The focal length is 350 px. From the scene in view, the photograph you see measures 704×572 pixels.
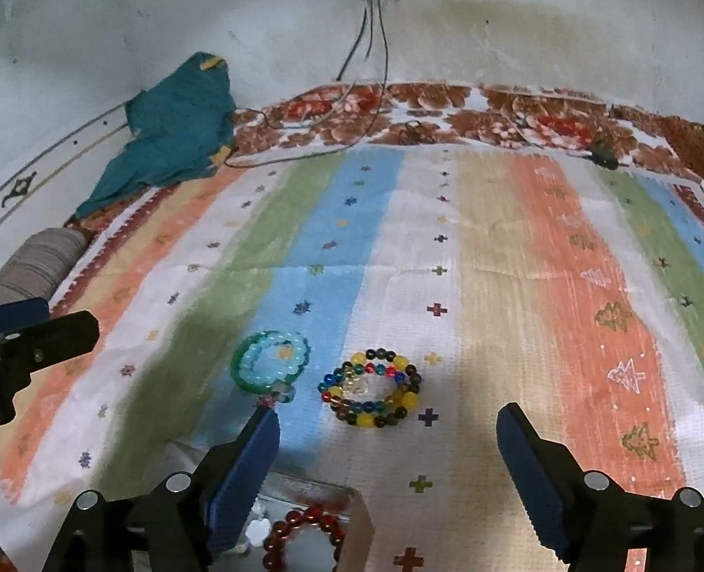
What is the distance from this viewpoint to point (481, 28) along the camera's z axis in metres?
0.72

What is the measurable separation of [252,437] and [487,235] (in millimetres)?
401

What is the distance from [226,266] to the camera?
1.513 ft

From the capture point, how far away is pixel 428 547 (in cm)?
17.6

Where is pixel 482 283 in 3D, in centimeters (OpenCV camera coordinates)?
(13.7, -0.4, 35.6)

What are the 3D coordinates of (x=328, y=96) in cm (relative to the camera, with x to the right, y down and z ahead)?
(-8.3, -56.0, 93.9)

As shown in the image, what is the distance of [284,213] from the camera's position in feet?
1.80

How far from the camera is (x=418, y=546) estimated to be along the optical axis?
0.18 metres

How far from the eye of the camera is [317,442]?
0.26 metres

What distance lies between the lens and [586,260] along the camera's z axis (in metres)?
0.36

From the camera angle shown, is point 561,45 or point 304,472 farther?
point 561,45

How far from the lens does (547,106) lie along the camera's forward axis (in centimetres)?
72.4

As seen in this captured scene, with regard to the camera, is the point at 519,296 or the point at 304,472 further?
the point at 519,296

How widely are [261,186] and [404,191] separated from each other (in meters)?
0.27

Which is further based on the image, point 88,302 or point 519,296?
point 88,302

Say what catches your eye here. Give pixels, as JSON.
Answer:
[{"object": "dark red bracelet", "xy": [303, 557]}]

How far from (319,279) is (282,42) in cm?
89.1

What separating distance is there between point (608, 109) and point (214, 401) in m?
1.10
